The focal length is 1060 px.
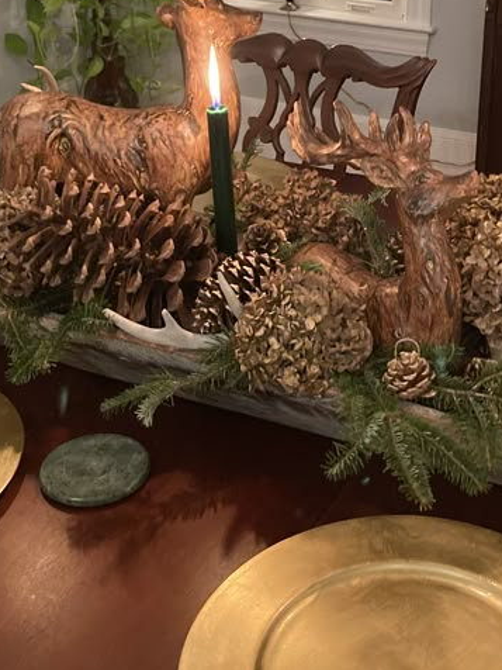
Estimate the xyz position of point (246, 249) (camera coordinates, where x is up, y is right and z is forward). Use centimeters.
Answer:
(9, 0, 112)

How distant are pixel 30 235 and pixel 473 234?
425 millimetres

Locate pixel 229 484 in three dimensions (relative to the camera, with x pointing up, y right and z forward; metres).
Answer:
(-0.13, -0.02, 0.98)

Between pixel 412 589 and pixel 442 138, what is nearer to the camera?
pixel 412 589

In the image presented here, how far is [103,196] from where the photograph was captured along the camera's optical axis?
1.05 m

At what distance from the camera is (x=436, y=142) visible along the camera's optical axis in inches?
132

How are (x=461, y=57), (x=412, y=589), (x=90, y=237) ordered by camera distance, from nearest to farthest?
(x=412, y=589)
(x=90, y=237)
(x=461, y=57)

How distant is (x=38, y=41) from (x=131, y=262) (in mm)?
2391

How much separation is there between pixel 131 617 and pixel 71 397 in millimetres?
327

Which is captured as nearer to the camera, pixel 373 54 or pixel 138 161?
pixel 138 161

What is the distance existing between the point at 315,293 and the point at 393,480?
0.19 meters

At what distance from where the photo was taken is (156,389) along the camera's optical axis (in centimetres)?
95

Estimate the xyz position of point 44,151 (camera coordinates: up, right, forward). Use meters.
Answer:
(0.20, -0.22, 1.14)

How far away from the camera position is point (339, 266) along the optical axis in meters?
0.99

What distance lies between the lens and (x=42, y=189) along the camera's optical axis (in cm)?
107

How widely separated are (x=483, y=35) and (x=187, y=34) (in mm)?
2086

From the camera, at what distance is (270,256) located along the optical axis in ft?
3.34

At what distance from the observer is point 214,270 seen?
3.43 ft

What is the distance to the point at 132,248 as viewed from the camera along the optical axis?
1.03 m

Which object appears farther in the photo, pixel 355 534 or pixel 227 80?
pixel 227 80

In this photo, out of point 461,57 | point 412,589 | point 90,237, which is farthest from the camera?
point 461,57

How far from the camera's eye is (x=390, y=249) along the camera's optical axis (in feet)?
3.53

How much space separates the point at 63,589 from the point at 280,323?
0.28m
